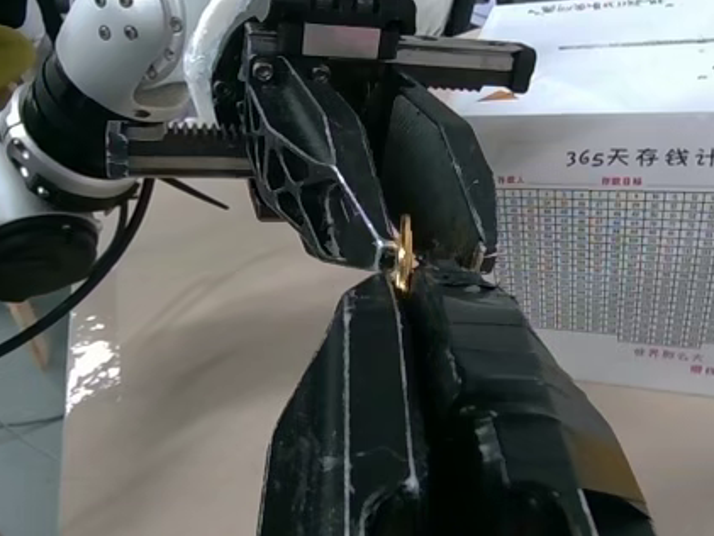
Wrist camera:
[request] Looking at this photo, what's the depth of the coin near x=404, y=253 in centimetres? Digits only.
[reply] 10.2
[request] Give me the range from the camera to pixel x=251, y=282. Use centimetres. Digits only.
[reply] 42.6
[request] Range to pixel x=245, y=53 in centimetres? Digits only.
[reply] 15.4
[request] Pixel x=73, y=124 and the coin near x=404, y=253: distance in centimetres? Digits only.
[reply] 21.9
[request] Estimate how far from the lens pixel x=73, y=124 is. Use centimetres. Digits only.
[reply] 27.2
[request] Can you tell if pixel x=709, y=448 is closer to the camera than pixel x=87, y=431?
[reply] Yes
